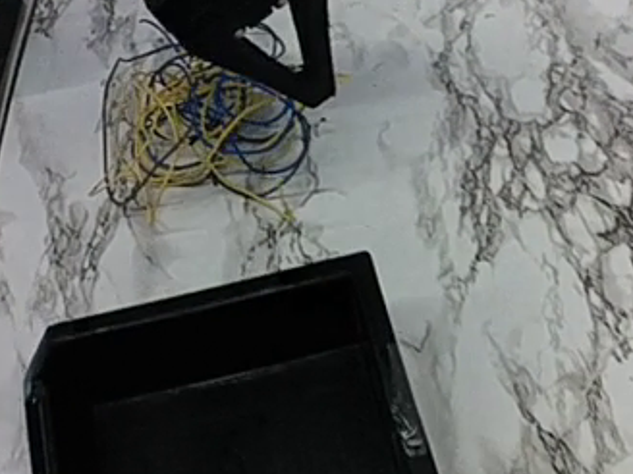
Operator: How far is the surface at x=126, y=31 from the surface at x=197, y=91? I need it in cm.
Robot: 9.9 cm.
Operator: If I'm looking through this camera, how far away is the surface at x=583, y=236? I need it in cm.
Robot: 34.7 cm.
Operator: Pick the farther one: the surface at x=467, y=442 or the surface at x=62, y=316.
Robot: The surface at x=62, y=316.
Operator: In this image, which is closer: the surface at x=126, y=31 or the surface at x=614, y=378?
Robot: The surface at x=614, y=378.
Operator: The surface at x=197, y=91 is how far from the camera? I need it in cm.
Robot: 42.4 cm.
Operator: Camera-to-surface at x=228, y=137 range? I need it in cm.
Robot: 40.4 cm.
